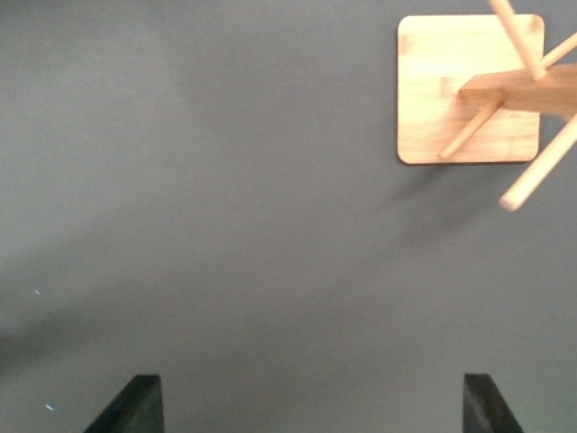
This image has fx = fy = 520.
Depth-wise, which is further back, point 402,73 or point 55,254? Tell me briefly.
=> point 55,254
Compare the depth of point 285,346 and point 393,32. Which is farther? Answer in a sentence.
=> The farther one is point 285,346.
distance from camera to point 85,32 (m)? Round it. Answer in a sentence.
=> The depth is 0.59 m.
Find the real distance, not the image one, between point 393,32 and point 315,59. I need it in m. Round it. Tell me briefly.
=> Close to 0.09 m.
